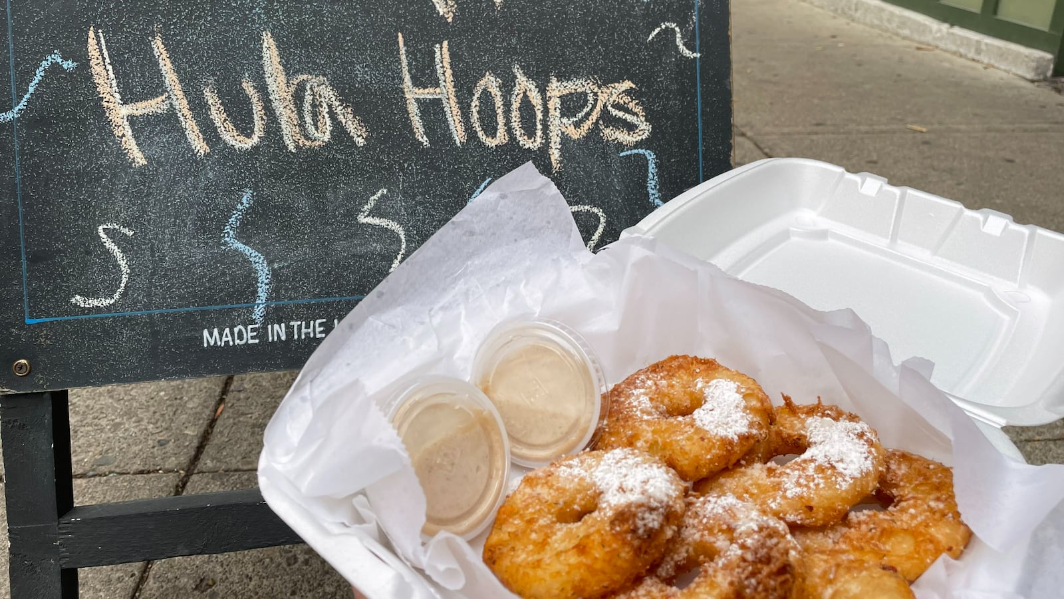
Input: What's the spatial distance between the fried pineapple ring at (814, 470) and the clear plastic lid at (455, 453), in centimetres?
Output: I'd say 15.0 cm.
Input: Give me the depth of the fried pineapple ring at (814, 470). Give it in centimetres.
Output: I'd estimate 55.0 cm.
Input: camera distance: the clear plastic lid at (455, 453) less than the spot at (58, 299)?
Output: yes
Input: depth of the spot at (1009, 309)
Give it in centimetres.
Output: The camera is 65.5 cm from the spot at (1009, 309).
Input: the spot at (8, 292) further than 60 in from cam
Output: no
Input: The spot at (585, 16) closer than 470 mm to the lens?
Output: no
